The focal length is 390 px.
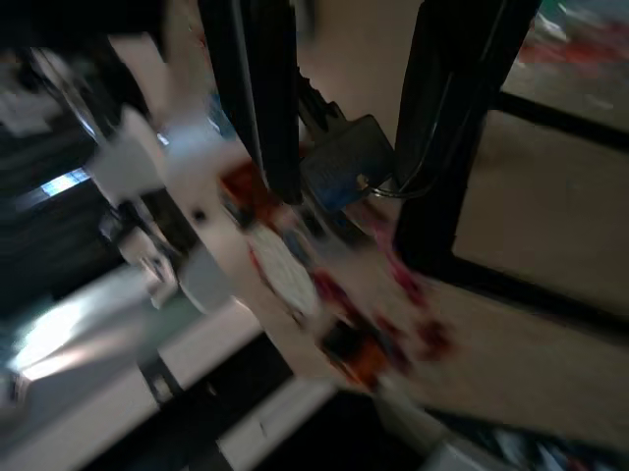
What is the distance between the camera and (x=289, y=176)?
89mm

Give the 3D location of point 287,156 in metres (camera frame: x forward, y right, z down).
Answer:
(0.082, -0.006, -0.018)

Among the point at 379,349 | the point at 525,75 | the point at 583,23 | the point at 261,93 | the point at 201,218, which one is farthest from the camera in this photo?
the point at 201,218

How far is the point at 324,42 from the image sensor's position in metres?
0.339

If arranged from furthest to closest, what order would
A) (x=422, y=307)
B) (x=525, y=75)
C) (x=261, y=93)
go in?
(x=422, y=307)
(x=525, y=75)
(x=261, y=93)

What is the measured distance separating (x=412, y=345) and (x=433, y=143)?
0.444 metres

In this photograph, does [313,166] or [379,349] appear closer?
[313,166]

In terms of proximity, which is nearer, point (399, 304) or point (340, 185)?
point (340, 185)

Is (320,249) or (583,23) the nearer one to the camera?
(583,23)

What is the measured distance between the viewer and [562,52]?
8.20 inches

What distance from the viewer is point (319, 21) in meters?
0.330

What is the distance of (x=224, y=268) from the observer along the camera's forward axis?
38.77 inches

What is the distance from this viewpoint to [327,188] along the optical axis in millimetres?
105

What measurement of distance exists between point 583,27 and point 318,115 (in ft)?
0.594

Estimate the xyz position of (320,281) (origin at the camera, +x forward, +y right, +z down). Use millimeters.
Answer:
(587, 9, 58)

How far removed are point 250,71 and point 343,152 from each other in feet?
0.139

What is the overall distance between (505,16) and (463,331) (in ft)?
1.243

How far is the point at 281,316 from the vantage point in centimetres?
83.6

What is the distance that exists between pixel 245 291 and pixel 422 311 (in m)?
0.598

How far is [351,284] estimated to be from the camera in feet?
1.725

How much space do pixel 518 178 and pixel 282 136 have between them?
240mm

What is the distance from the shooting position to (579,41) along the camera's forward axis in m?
0.200

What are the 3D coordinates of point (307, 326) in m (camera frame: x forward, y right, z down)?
(0.739, -0.015, 0.159)
